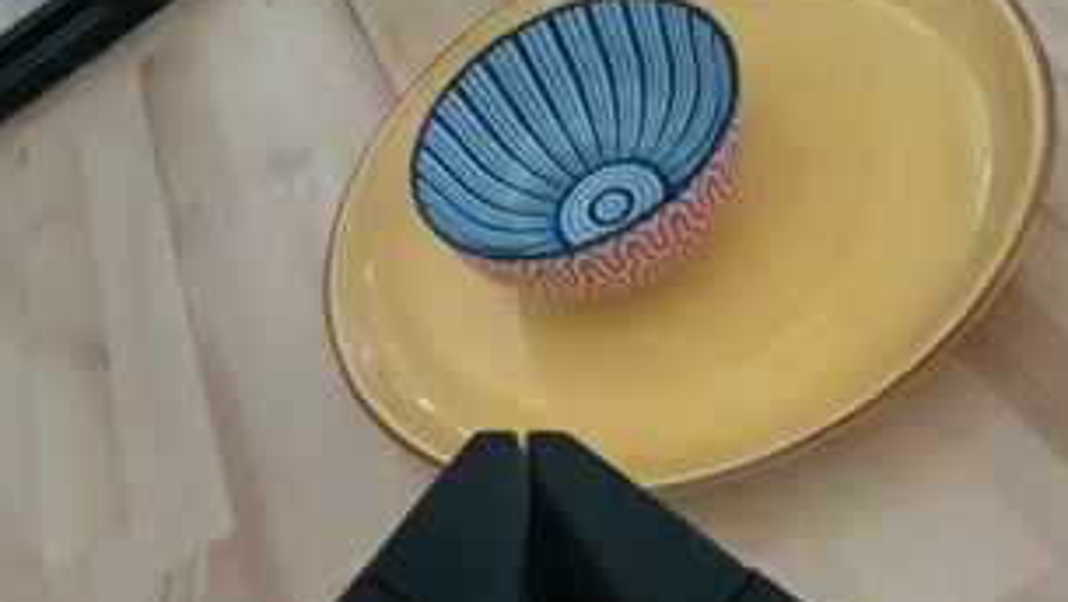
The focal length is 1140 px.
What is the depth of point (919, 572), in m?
0.311
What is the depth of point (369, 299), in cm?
45.0
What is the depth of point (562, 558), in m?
0.085
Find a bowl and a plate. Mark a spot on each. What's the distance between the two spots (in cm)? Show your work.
Bowl: at (579, 152), depth: about 42.8 cm
Plate: at (702, 372), depth: about 37.1 cm
Gap across the image: about 8.5 cm
Depth gap = 42.8 - 37.1 = 5.7 cm
Distance = sqrt(gap across the image^2 + depth gap^2) = sqrt(8.5^2 + 5.7^2) = 10.2 cm
